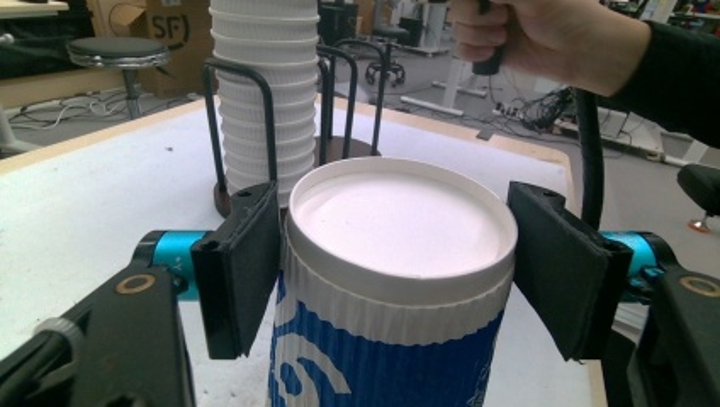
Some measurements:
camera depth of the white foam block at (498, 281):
Not found.
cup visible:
Yes.
